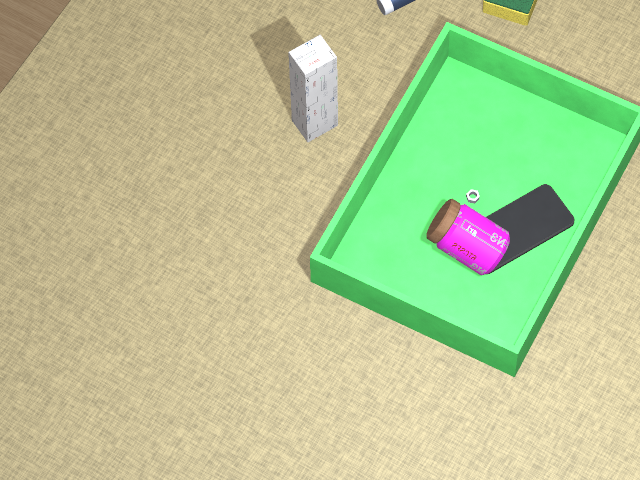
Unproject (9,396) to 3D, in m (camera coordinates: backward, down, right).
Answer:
(-3.423, 0.204, -0.404)

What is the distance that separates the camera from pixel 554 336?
345.1cm

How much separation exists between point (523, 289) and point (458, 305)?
89 mm

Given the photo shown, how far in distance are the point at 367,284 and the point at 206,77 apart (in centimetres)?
42.1

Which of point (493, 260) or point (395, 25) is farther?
point (395, 25)

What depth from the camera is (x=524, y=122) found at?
3.59 meters

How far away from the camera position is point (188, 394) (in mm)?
3421

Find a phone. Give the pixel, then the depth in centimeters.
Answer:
[531,221], 351.3 centimeters

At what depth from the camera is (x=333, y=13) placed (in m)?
3.67

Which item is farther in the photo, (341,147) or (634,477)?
(341,147)

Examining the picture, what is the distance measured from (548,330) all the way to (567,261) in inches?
3.96

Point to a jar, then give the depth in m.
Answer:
[468,237], 3.417 m

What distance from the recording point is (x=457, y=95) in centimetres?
360.9

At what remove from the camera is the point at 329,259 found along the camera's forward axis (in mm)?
3421

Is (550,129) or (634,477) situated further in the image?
(550,129)

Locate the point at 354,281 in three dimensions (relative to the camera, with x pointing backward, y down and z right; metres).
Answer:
(-3.418, 0.054, 0.045)

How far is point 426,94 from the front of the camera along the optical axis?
361.0 centimetres

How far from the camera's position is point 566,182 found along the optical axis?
11.638 feet

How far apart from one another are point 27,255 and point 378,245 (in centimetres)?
46.9
